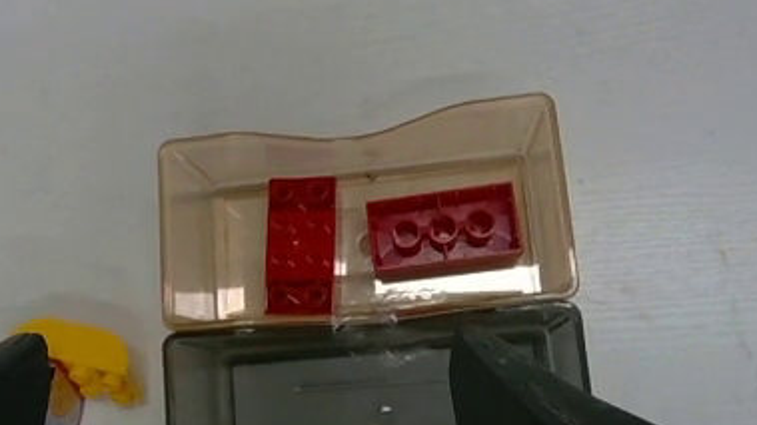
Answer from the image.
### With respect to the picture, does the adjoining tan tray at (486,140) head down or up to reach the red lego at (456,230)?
down

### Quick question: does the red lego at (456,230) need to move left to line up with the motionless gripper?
Yes

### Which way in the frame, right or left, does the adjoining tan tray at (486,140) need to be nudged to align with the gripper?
left

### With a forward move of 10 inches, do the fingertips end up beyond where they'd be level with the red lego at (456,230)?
Yes

